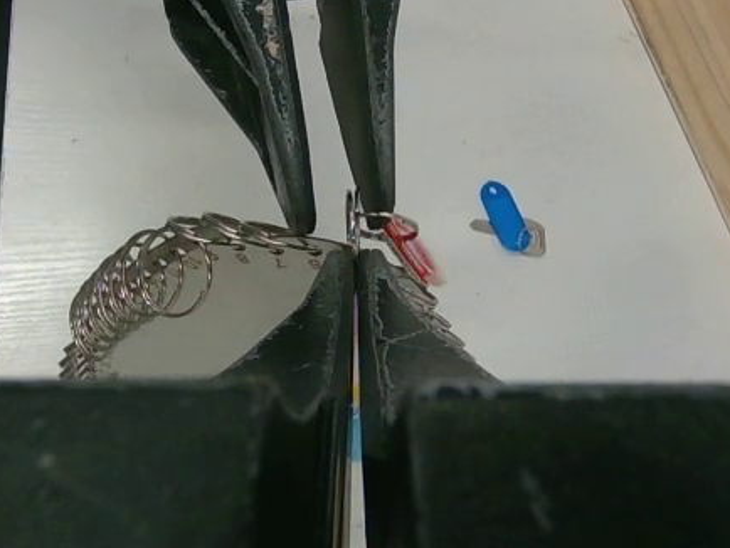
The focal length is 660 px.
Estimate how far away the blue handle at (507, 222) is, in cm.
41.9
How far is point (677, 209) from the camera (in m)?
0.476
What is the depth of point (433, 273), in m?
0.382
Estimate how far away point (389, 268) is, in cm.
13.0
